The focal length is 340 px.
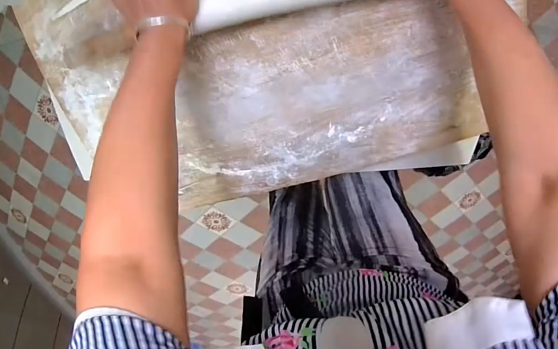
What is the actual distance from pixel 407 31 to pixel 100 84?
445 mm

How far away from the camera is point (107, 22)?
37.3cm

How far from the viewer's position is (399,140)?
20.21 inches

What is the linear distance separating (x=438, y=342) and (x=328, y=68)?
0.353 meters

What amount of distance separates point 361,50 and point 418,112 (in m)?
0.142

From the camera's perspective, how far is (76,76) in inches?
16.70

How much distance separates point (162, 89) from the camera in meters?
0.293

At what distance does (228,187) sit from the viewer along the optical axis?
0.568m

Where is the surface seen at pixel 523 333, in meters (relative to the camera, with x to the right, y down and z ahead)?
(0.158, 0.116, 0.167)

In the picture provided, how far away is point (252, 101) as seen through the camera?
46.2cm

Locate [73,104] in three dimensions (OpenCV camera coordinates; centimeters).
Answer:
(-32.8, -9.7, 45.1)

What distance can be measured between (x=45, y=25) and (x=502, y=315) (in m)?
0.611

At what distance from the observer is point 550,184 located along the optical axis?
0.200 metres

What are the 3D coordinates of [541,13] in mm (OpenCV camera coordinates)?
(941, -571, 840)

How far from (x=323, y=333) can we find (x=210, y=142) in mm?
332

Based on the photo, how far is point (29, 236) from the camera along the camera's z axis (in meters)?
1.489

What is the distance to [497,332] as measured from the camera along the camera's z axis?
0.589 feet
